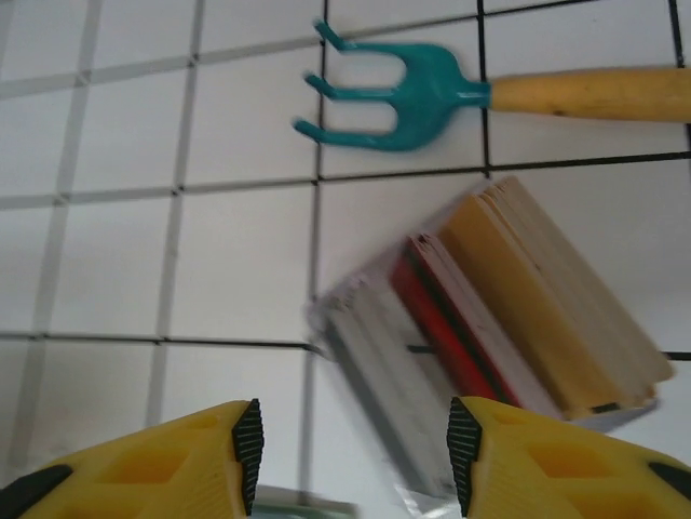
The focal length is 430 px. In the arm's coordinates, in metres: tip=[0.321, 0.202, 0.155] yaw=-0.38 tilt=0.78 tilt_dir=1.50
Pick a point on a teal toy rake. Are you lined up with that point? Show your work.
Teal toy rake: pixel (433, 91)
Where the gripper would land, going straight down: (414, 402)
Offset right in the picture ≈ 0.014 m
Offset up in the picture ≈ 0.169 m
Picture right, in the arm's axes = (cos(yaw), sin(yaw)) = (cos(-0.38), sin(-0.38)) = (0.929, -0.371)
Picture up, in the arm's axes = (-sin(yaw), cos(yaw)) = (0.371, 0.929)
Move = offset right · picture right + offset up · picture up = 0.014 · (0.929, -0.371) + 0.169 · (0.371, 0.929) = (0.076, 0.152) m
Goal = tip + move = (0.321, 0.202) + (0.076, 0.152) = (0.397, 0.354) m
Length of the move = √(0.076² + 0.152²) = 0.170 m
Lined up (within 0.02 m)? 0.170 ≥ 0.02, so no
